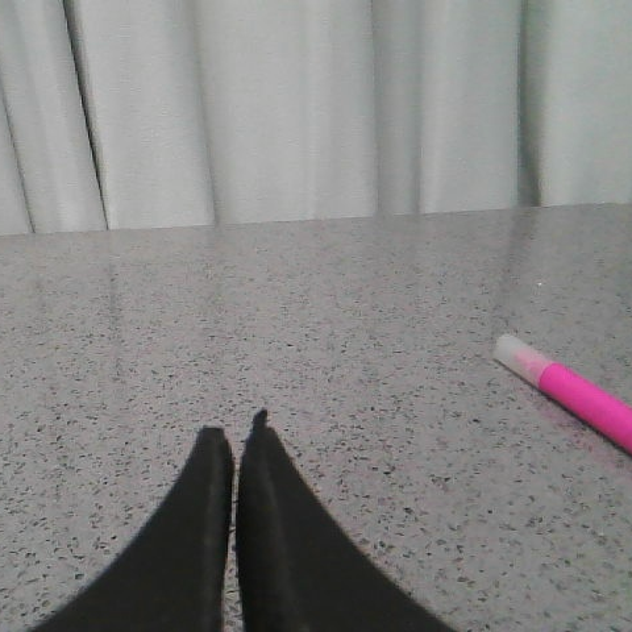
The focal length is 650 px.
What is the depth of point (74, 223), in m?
0.618
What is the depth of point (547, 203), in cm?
62.7
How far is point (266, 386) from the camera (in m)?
0.333
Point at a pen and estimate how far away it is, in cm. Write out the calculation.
Pixel: (623, 424)
Opposite edges: (572, 411), (592, 383)
Size in the image = √((592 − 572)² + (411 − 383)²) = 34 px
True size ≈ 1.5 cm
Depth = focal length × true size ÷ size in the image = 650 × 1.5 ÷ 34 = 28.7 cm
